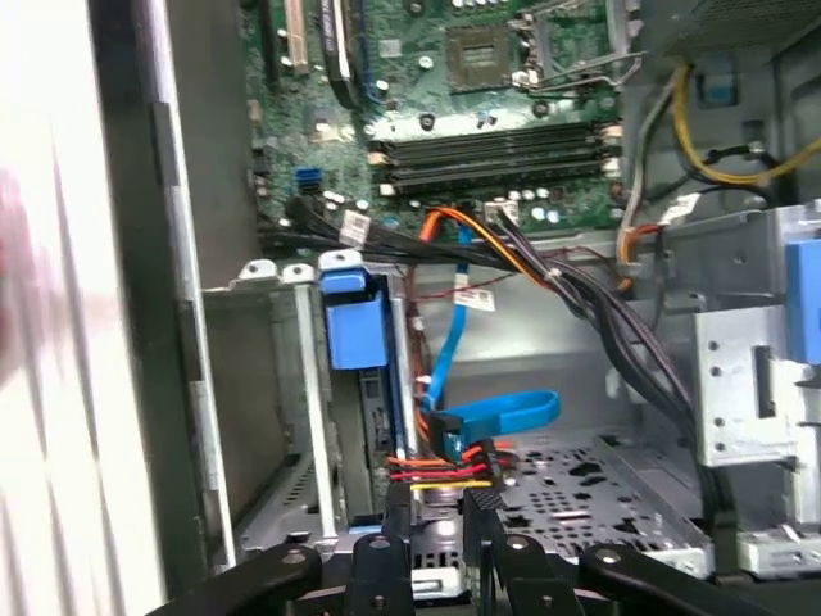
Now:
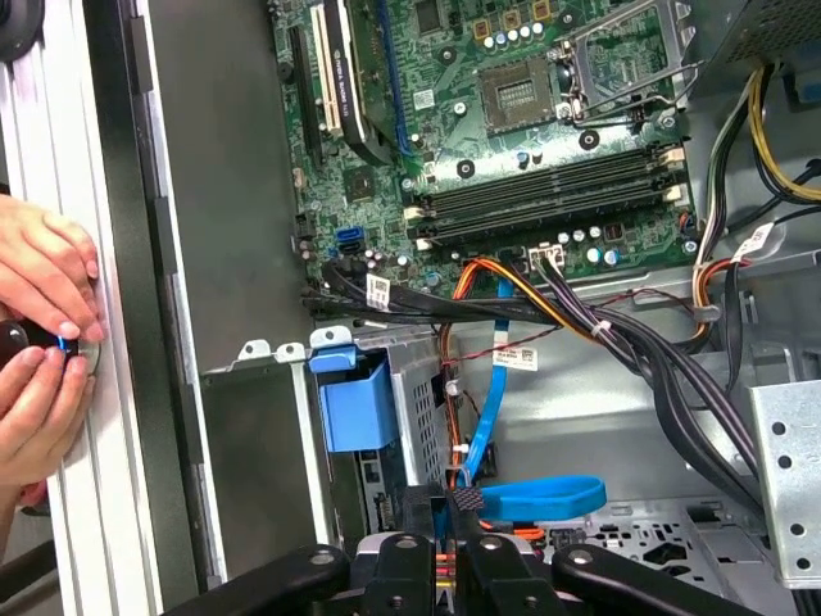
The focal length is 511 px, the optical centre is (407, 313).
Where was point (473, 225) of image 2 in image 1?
[434, 176]
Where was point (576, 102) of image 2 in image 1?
[532, 72]
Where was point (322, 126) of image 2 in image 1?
[284, 60]
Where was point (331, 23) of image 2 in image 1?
out of view
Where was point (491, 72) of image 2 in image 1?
[458, 32]
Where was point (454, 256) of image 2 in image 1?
[414, 204]
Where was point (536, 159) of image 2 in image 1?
[493, 121]
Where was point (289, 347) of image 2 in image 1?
[296, 268]
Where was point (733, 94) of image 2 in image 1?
[655, 85]
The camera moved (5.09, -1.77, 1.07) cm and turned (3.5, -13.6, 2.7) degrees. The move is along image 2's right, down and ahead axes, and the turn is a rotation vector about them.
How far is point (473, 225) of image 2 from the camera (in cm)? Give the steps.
Same point in image 1: (434, 176)
Lens distortion: small
With the camera's turn undone = (434, 176) rotated by (-3.5, 13.6, -2.7) degrees = (552, 200)
Parallax in x = 552 - 473 = 79 px
Pixels from centre = 552 - 407 = 145 px
Depth = (focal length × move right - pixels from centre × move ahead) / parallax = (511 × 5.09 - 145 × 1.07) / 79 = (2600.99 - 155.15) / 79 = 2445.84 / 79 = 31.0 cm
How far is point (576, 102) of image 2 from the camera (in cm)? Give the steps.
Same point in image 1: (532, 72)
Lens distortion: small
With the camera's turn undone = (532, 72) rotated by (-3.5, 13.6, -2.7) degrees = (653, 81)
Parallax in x = 653 - 576 = 77 px
Pixels from centre = 653 - 407 = 246 px
Depth = (focal length × move right - pixels from centre × move ahead) / parallax = (511 × 5.09 - 246 × 1.07) / 77 = (2600.99 - 263.22) / 77 = 2337.77 / 77 = 30.4 cm
